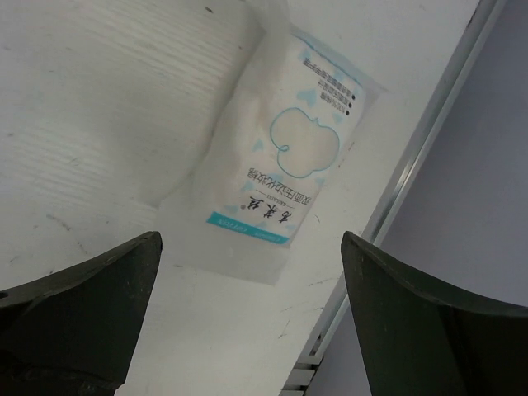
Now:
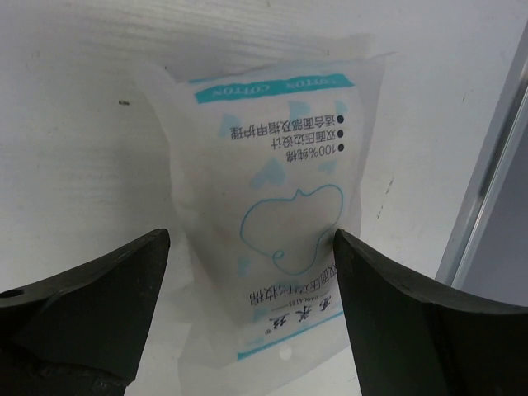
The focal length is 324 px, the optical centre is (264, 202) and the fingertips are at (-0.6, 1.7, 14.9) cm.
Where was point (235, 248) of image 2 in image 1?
[262, 129]
